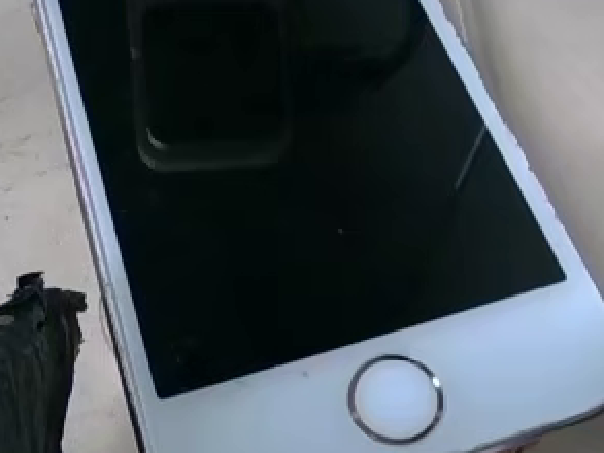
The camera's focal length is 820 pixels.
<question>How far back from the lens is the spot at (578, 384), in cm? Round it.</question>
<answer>It's about 9 centimeters away.</answer>
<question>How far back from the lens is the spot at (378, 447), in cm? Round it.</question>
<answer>It's about 9 centimeters away.</answer>
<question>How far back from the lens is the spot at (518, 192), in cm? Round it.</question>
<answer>It's about 10 centimeters away.</answer>
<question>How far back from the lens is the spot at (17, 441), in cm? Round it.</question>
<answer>It's about 8 centimeters away.</answer>
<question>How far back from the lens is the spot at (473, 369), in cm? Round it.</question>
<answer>It's about 9 centimeters away.</answer>
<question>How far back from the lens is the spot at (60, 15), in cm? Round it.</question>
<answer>It's about 12 centimeters away.</answer>
